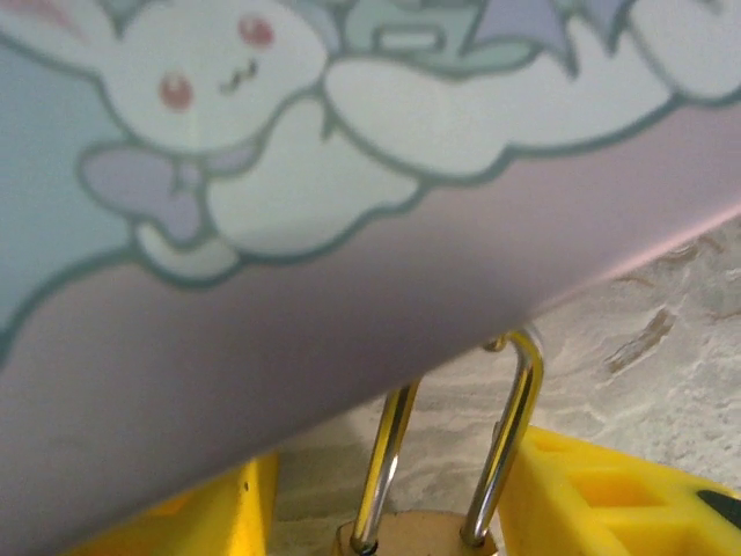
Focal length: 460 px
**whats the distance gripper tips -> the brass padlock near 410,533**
Looks like 0.6 inches.

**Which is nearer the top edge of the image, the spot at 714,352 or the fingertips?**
The spot at 714,352 is nearer the top of the image than the fingertips.

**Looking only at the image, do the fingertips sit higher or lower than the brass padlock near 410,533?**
The fingertips are higher in the image.

